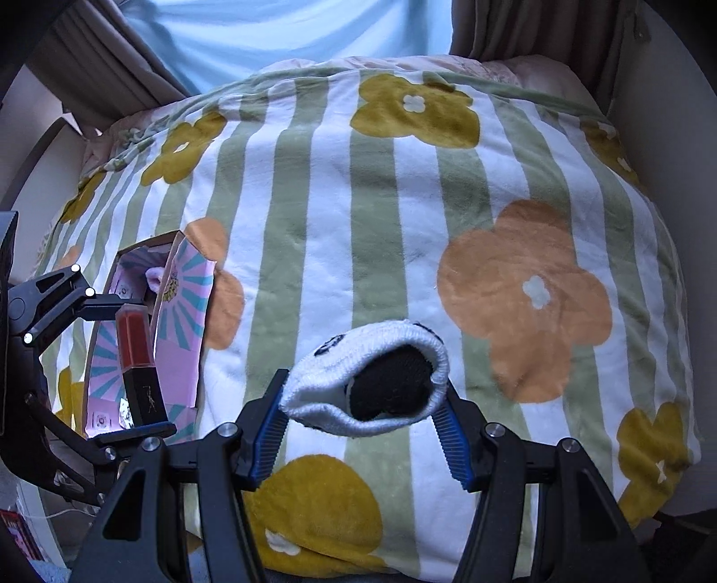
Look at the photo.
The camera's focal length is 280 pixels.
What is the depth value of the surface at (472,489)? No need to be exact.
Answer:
Looks like 65 mm.
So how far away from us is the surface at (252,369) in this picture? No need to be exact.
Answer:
I'd say 328 mm.
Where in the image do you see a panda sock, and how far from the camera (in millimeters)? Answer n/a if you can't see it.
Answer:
(368,381), 85 mm
